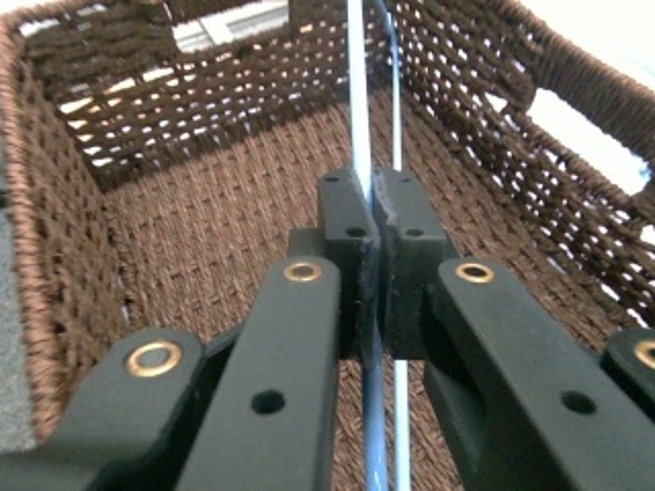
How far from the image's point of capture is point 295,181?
31.0cm

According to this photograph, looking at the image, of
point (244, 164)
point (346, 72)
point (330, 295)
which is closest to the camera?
point (330, 295)

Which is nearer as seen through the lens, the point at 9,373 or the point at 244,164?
the point at 244,164

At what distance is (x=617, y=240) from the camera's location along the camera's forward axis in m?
0.23

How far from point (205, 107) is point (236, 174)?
0.05m

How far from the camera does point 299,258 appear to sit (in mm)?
84

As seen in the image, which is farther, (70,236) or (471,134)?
(471,134)

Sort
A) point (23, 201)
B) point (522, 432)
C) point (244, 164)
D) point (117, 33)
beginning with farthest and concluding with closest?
point (244, 164) → point (117, 33) → point (23, 201) → point (522, 432)

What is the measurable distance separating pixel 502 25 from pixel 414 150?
101mm

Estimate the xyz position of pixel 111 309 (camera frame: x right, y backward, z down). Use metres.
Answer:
(-0.102, -0.209, 0.030)

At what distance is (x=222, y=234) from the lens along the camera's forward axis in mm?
283

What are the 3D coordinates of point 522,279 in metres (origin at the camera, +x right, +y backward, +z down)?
(0.117, -0.264, 0.020)

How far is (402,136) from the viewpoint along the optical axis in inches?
13.24

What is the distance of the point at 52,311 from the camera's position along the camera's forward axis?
0.13 m

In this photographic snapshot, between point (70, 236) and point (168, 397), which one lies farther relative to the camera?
point (70, 236)

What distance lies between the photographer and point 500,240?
0.28 meters

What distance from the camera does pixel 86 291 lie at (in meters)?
0.18

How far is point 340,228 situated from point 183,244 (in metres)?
0.21

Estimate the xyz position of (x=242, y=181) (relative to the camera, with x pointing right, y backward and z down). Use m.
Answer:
(-0.059, -0.308, -0.045)

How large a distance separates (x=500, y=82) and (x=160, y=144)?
0.23m

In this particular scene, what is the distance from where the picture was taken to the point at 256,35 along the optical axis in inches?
11.75

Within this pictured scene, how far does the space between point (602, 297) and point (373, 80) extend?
23.4 cm

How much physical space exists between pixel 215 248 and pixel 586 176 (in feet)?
0.71
